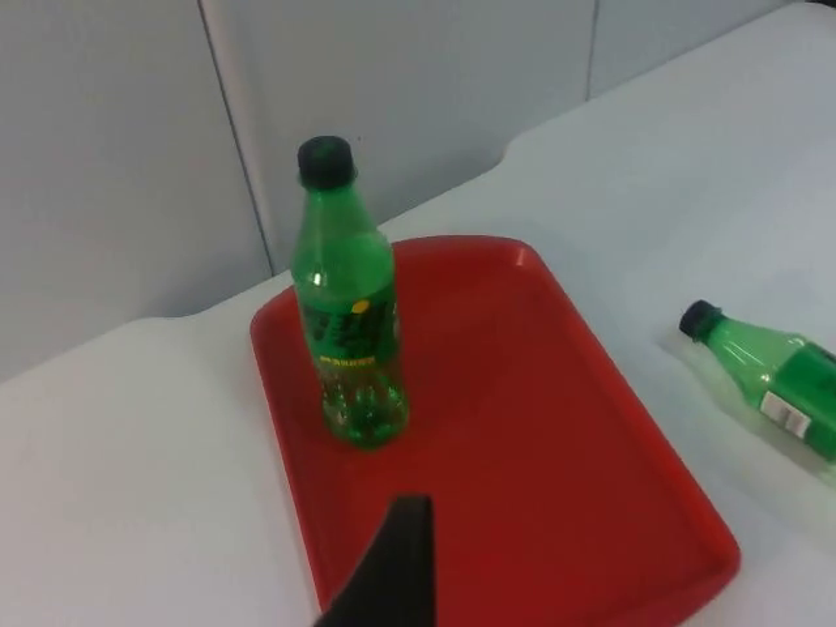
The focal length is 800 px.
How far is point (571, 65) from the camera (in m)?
0.854
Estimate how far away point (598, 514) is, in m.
0.535
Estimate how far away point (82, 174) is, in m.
0.591
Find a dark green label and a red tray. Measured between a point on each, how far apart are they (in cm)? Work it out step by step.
Dark green label: at (353, 333), depth ≈ 48.5 cm
Red tray: at (572, 519), depth ≈ 53.4 cm
Offset across the image ≈ 18.8 cm
Depth offset = 53.4 - 48.5 = 4.9 cm
Straight-line distance = sqrt(offset across the image^2 + depth offset^2) = sqrt(18.8^2 + 4.9^2) = 19.4 cm
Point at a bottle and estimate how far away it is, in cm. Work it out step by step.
Position in the image: (344, 261)
Edges: (297, 296), (394, 288)
Apparent span = sqrt((394 - 297)^2 + (296 - 288)^2) = 97 px
Actual span ≈ 5.8 cm
Distance = focal length * actual span / apparent span = 800 * 5.8 / 97 = 47.8 cm
